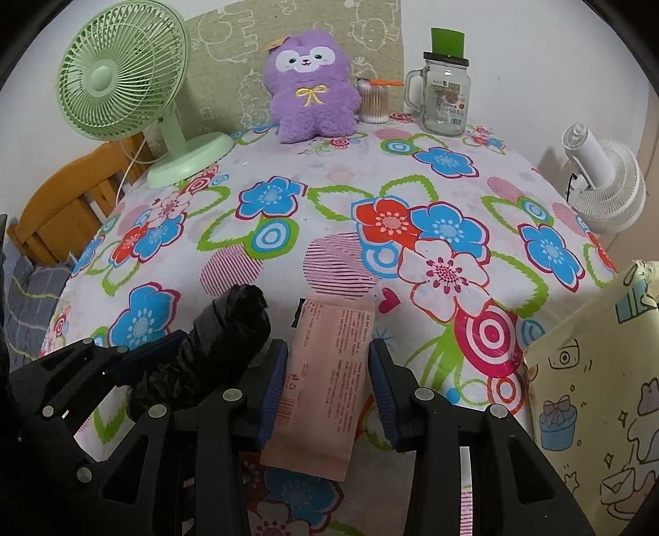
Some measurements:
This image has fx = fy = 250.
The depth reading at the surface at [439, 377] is 4.9 in.
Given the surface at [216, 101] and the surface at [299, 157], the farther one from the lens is the surface at [216, 101].
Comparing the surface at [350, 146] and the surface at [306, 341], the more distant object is the surface at [350, 146].
